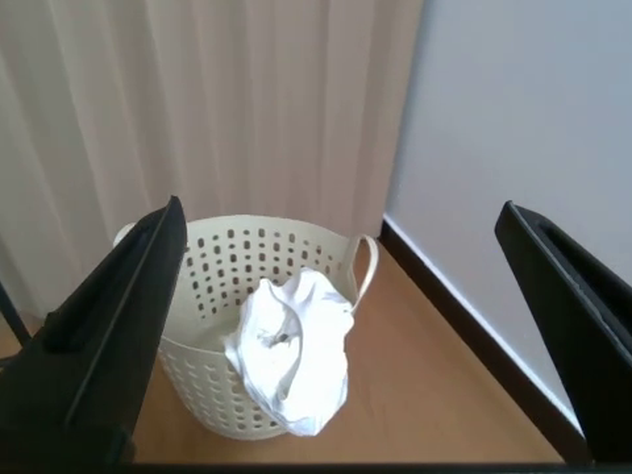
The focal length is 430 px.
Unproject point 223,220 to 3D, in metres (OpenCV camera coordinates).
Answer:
(-0.200, -0.036, 0.939)

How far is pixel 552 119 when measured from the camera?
30.04 inches

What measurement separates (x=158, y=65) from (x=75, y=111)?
18.4 centimetres

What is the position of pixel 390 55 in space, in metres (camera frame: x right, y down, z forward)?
(0.182, -0.438, 1.041)

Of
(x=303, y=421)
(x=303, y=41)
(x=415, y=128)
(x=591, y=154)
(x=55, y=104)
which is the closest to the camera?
(x=303, y=421)

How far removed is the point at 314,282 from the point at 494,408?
55.8 cm

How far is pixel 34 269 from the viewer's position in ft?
3.302

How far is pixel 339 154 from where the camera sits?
1.176m

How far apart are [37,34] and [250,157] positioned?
1.606ft

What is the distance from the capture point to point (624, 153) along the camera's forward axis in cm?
66.0

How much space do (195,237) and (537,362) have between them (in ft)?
2.516

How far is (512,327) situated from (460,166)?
1.254 feet

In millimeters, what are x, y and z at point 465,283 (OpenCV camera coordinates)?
(375, 117, 1074)

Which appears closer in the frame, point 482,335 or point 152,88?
point 152,88

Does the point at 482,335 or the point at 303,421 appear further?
the point at 482,335

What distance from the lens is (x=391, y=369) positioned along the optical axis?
1.027m

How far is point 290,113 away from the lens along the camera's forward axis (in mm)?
1045

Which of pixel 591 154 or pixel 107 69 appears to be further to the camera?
pixel 107 69

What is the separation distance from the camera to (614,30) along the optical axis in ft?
2.101

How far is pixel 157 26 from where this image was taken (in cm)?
80.2

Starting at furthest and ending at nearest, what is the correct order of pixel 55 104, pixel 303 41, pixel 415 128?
pixel 415 128, pixel 303 41, pixel 55 104

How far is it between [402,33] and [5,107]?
2.821ft

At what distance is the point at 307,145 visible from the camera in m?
1.120
